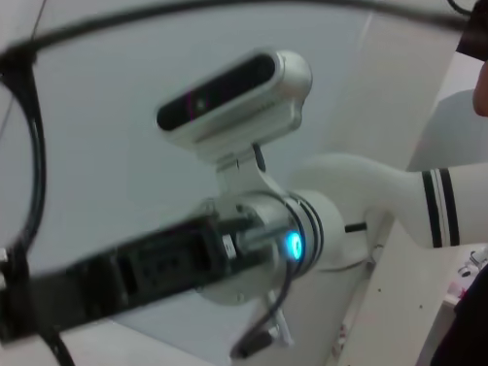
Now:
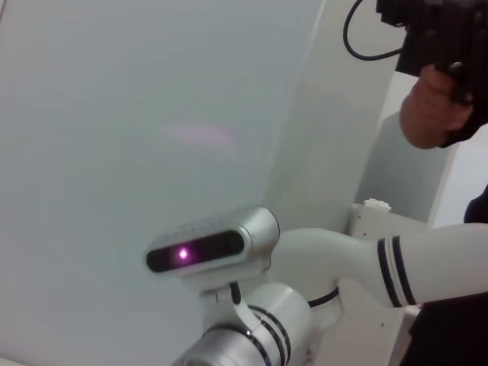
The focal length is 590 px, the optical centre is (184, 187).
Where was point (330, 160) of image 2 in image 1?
[380, 135]
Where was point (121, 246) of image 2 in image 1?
[166, 195]
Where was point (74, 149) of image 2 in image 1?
[125, 96]
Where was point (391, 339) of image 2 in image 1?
[428, 321]
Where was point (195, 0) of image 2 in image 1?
out of view
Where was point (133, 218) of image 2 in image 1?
[180, 169]
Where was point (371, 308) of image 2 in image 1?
[411, 289]
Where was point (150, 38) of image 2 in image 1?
out of view
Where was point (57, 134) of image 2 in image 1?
[110, 80]
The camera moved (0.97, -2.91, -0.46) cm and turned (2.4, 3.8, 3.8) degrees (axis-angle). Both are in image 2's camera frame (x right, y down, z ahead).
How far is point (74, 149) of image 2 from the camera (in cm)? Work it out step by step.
Match in image 1: (125, 96)
Lens distortion: small
With the camera's turn undone = (125, 96) rotated by (-2.4, -3.8, -3.8) degrees = (80, 126)
Disparity in y = 126 - 149 = -23 px
Pixels from centre = 126 - 187 = -61 px
Depth = (focal length × move down - pixels from centre × move ahead) / disparity = (590 × (-2.91) - (-61) × (-0.46)) / (-23) = (-1716.9 - 28.06) / (-23) = -1744.96 / (-23) = 75.9 cm
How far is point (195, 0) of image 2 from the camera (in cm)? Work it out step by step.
Match in image 1: out of view, so can't triangulate
Estimated depth ≈ 74.5 cm
